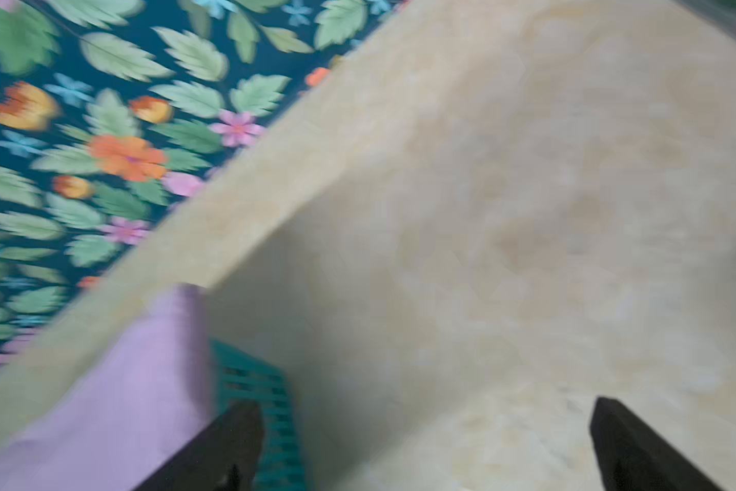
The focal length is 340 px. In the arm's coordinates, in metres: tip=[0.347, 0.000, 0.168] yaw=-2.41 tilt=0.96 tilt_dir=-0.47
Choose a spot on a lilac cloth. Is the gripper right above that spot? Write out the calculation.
Lilac cloth: at (134, 410)
Spot straight below the gripper: (523, 402)
Gap right in the picture ≈ -0.175 m
Gap up in the picture ≈ -0.005 m
Picture right, in the arm's axes = (cos(yaw), sin(yaw)) = (cos(-2.41), sin(-2.41)) = (-0.744, -0.668)
Picture up, in the arm's axes = (-sin(yaw), cos(yaw)) = (0.668, -0.744)
Move = gap right · picture right + gap up · picture up = -0.175 · (-0.744, -0.668) + (-0.005) · (0.668, -0.744) = (0.127, 0.121) m
Target = tip + move = (0.347, 0.000) + (0.127, 0.121) = (0.474, 0.121) m
Distance to move = √(0.127² + 0.121²) = 0.175 m
Lined up (within 0.02 m)? 0.175 ≥ 0.02, so no
